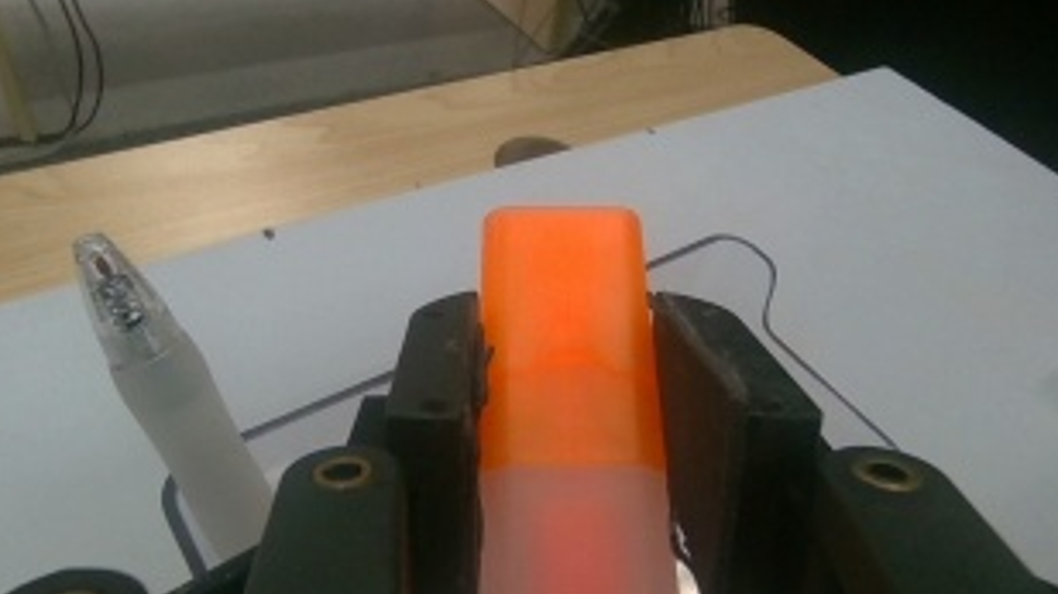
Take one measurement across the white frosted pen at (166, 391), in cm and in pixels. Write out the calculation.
True size: about 1.1 cm
Edges: (133, 411), (207, 368)
Apparent size = sqrt((207 - 133)^2 + (411 - 368)^2) = 86 px
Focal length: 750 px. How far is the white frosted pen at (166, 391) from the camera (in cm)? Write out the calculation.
Distance = focal length * true size / apparent size = 750 * 1.1 / 86 = 9.6 cm
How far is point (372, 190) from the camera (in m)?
0.35
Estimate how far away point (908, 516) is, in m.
0.06
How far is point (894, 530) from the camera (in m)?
0.06
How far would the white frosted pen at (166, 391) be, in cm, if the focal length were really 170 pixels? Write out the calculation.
Distance = focal length * true size / apparent size = 170 * 1.1 / 86 = 2.2 cm
